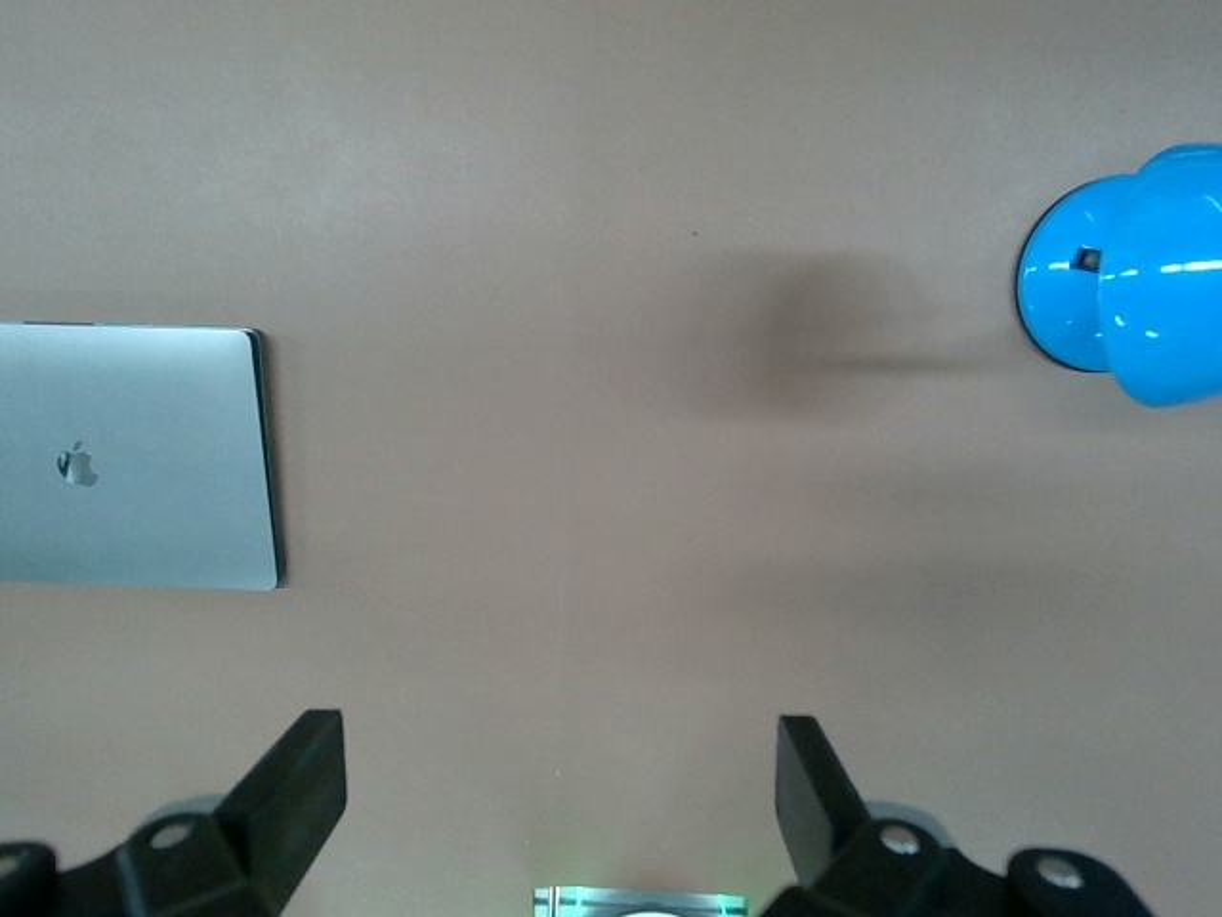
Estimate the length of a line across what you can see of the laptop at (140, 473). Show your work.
Physical size ≈ 21.0 cm
Edge pixels: (140, 327), (140, 583)
Size in the image = 583 − 327 = 256 px
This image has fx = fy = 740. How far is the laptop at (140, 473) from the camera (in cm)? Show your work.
Depth = focal length × physical size ÷ size in the image = 740 × 21.0 ÷ 256 = 60.7 cm
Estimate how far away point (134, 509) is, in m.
0.59
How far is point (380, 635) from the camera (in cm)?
62.1
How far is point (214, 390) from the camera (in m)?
0.57
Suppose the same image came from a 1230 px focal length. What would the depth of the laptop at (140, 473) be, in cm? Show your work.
Depth = focal length × physical size ÷ size in the image = 1230 × 21.0 ÷ 256 = 100.9 cm
